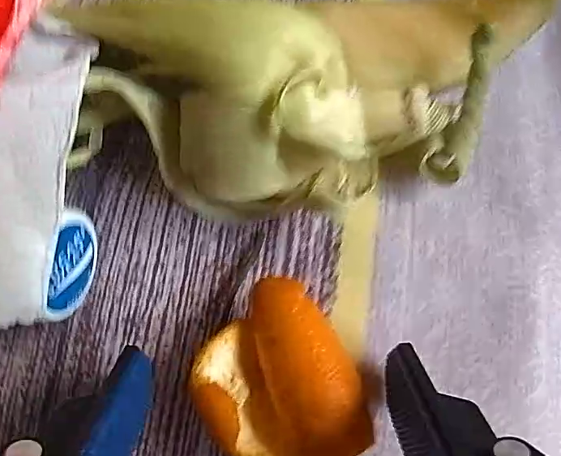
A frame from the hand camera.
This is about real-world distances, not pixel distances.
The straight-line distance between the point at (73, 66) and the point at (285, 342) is 8.6 cm.
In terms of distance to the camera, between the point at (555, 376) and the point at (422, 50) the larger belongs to the point at (422, 50).
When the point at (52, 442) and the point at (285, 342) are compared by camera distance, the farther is the point at (285, 342).
